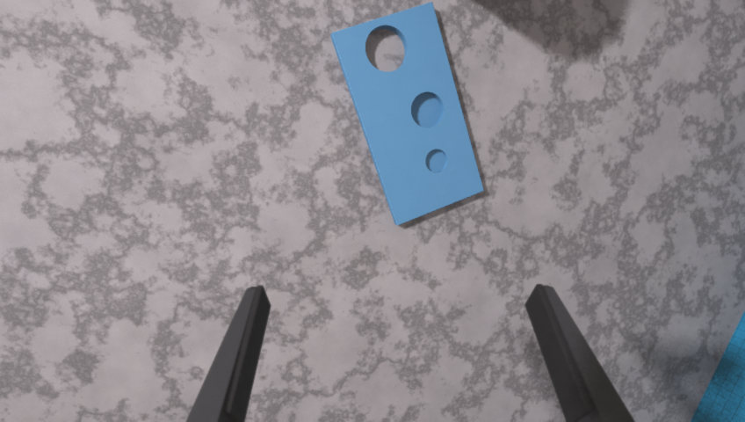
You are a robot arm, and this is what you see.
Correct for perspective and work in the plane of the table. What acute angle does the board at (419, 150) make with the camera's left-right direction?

About 71 degrees

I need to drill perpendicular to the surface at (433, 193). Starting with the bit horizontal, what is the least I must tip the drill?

About 90 degrees

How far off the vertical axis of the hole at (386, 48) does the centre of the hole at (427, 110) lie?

About 0.07 m

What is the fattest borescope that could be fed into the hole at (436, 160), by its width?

About 0.02 m

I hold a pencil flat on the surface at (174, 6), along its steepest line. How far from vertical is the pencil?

About 90 degrees

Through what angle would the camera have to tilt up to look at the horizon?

About 75 degrees

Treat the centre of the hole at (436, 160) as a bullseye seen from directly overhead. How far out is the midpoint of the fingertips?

About 0.11 m

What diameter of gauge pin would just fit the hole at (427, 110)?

About 0.03 m

